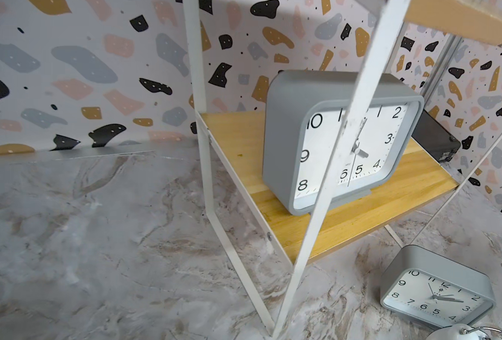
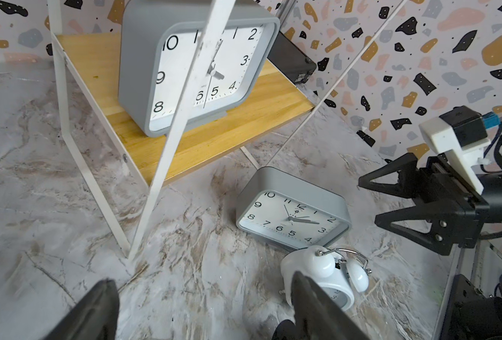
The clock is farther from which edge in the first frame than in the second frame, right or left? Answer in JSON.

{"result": "left"}

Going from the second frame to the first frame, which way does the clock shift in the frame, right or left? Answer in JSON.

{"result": "right"}

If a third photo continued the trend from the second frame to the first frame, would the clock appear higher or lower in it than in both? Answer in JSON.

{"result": "lower"}

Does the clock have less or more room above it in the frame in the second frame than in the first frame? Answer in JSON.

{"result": "less"}

